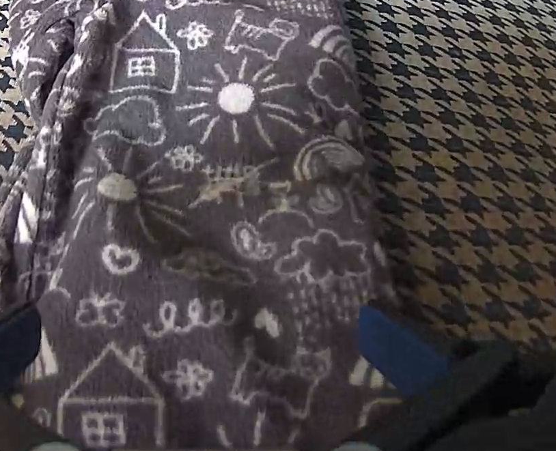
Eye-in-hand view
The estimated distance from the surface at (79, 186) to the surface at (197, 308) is 0.080 meters.
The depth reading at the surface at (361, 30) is 0.343 meters.
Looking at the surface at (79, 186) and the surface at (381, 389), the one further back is the surface at (79, 186).
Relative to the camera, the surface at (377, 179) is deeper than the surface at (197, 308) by 0.094 meters.
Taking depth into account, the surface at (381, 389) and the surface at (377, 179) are 0.130 meters apart.
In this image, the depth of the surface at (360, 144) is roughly 0.267 meters.
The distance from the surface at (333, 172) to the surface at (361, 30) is 0.154 meters.
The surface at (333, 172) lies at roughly 0.243 meters from the camera.
